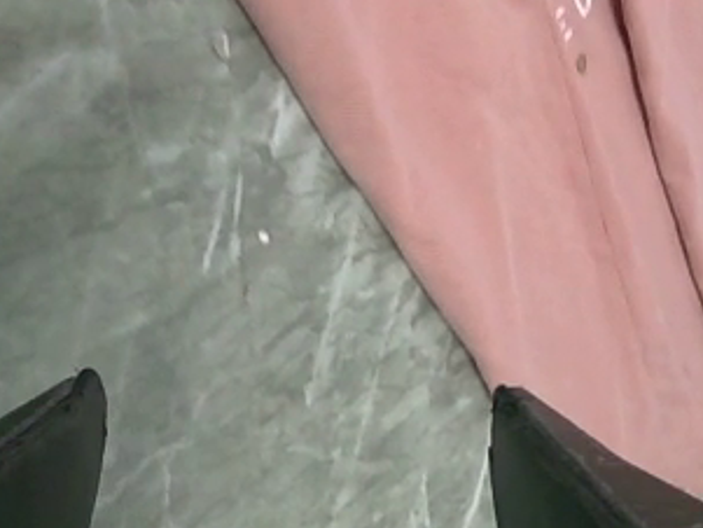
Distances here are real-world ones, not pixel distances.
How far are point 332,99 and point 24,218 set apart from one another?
99 mm

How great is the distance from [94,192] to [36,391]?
0.05 metres

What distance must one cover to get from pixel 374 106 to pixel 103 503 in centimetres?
14.2

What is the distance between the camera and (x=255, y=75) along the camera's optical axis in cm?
25.9

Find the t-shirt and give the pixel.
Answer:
[475, 33]

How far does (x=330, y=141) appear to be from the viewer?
0.28m

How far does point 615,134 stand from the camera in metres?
0.40

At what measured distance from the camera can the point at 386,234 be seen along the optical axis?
31.0 centimetres

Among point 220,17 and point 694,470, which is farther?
point 694,470

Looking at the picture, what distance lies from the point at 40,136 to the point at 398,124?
11.8 cm

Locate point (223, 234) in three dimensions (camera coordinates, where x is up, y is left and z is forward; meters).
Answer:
(0.008, 0.037, 0.260)

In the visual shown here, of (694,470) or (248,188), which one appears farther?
(694,470)

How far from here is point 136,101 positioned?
234 mm

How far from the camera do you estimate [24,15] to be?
21.0 centimetres

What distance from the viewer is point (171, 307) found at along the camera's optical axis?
25.2 centimetres

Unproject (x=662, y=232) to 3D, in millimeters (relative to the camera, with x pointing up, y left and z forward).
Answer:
(15, -149, 443)

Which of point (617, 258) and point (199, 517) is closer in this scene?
point (199, 517)

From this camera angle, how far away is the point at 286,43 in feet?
0.85
